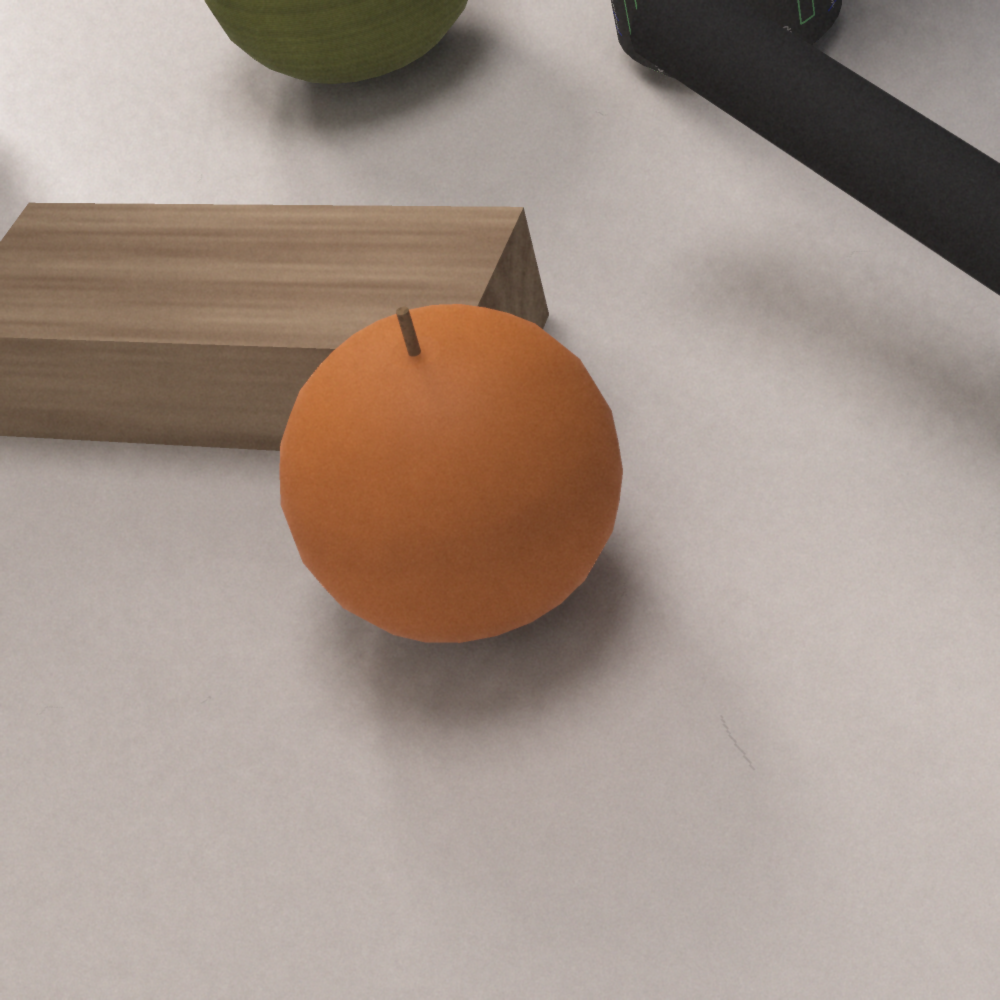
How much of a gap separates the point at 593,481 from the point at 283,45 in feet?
0.72

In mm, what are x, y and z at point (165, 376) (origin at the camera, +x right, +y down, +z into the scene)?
(-77, -28, 476)

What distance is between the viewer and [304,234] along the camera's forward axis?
488mm

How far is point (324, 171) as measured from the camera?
22.29 inches

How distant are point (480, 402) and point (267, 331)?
93mm

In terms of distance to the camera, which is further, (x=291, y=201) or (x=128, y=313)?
(x=291, y=201)

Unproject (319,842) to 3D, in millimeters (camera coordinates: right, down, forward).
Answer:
(-34, 65, 395)

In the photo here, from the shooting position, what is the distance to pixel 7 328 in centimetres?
48.5

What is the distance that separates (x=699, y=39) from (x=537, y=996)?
0.21 metres

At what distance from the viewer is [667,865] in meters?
0.37

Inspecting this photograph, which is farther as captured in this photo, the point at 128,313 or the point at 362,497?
the point at 128,313

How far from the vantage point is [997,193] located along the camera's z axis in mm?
403

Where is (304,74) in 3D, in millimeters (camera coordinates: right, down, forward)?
(-54, -118, 576)

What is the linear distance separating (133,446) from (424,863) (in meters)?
0.15

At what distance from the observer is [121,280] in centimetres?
49.0

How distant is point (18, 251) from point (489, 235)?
12.1 cm

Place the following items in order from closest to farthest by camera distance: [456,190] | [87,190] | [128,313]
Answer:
[128,313] < [456,190] < [87,190]

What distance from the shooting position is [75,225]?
0.51m

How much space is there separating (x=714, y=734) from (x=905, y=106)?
13.5cm

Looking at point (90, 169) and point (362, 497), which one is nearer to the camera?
point (362, 497)

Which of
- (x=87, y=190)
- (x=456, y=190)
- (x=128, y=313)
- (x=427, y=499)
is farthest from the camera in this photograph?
(x=87, y=190)

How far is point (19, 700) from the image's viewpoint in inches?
17.31

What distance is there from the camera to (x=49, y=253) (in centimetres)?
50.5
